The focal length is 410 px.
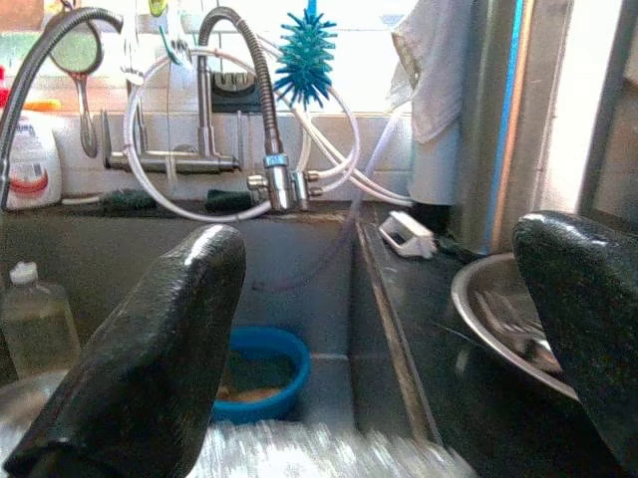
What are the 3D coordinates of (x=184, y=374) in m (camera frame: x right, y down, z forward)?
(-0.022, 0.023, 0.064)

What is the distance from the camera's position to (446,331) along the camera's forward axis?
0.25 meters

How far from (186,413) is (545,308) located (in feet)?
0.25

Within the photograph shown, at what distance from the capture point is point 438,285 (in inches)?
12.46

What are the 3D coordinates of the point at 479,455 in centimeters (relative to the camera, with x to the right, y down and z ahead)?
(6.4, 9.0, 16.1)

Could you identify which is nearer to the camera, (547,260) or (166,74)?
(547,260)

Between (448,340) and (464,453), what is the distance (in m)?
0.09

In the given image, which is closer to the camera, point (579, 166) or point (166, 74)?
point (579, 166)

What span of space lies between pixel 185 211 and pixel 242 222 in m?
0.07

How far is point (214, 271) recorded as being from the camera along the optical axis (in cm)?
7.7

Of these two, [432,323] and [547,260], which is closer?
[547,260]

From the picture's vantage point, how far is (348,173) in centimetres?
39.6

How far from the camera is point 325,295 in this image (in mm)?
563

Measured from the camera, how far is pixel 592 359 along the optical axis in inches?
2.87

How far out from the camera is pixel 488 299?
0.26 metres

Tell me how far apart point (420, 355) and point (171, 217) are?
40.8 centimetres

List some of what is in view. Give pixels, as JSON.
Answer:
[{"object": "small clear bottle", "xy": [34, 324]}]

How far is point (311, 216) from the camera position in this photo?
0.54m
